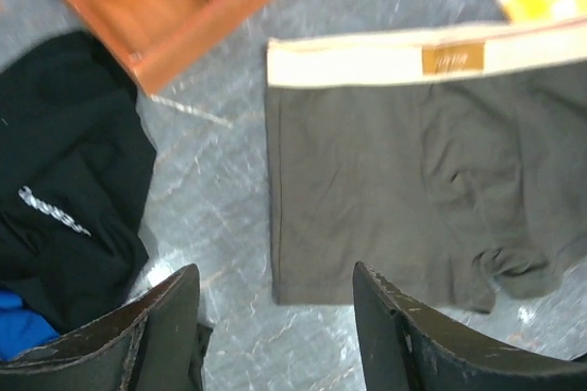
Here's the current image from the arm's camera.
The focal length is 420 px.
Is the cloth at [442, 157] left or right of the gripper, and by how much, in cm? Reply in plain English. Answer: The sideways correction needed to align the end effector with the cloth at [442, 157] is 14.1 centimetres to the right.
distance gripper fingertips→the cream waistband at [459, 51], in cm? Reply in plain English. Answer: Measured at the fingertips, my distance to the cream waistband at [459, 51] is 30.8 centimetres.
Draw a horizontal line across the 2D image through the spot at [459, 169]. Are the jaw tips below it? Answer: Yes.
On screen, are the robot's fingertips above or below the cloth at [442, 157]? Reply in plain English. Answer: In the camera image, the robot's fingertips are below the cloth at [442, 157].
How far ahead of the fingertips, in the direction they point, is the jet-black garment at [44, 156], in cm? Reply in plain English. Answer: The remaining forward travel before the fingers are even with the jet-black garment at [44, 156] is 13.3 centimetres.
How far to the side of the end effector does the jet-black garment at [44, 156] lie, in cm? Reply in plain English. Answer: Measured left/right from the fingertips, the jet-black garment at [44, 156] sits 15.9 centimetres to the left.
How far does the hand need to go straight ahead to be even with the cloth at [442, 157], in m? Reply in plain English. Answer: The fingertips would draw level with the cloth at [442, 157] after a forward move of 0.189 metres.
